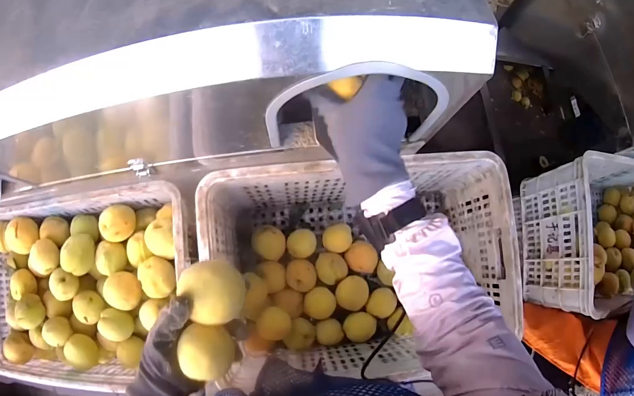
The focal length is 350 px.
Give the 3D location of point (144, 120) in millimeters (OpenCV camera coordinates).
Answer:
(-319, -151, 591)

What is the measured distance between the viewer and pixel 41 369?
490 mm

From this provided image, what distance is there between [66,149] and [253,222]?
450 millimetres

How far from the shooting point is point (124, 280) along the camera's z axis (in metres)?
0.546

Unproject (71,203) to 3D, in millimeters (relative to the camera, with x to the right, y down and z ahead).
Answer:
(-438, 2, 519)

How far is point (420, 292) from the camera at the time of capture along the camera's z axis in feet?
1.136

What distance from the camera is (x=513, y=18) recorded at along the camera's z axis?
89.0 cm

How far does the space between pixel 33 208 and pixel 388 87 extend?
660 millimetres

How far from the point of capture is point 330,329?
70.9cm

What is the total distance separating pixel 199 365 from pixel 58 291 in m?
0.414

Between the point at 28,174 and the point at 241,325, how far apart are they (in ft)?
1.907

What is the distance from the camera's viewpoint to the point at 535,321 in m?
0.690

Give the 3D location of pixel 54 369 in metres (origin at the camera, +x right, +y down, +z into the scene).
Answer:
(-0.530, 0.342, 0.502)

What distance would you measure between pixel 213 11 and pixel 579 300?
2.606ft

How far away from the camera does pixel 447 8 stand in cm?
26.8

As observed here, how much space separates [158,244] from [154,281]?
6.3 cm

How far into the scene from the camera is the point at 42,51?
0.246 m

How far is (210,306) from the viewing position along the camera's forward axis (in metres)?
0.327
